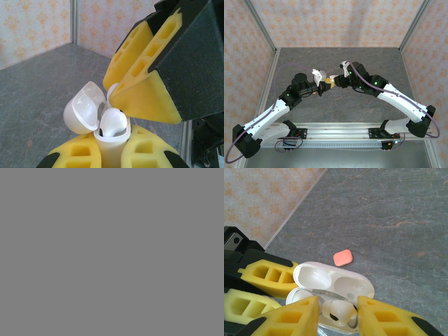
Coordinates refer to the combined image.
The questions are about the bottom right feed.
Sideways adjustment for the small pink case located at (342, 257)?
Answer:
Right by 1.6cm.
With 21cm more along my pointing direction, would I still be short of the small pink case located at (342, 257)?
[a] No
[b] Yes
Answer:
b
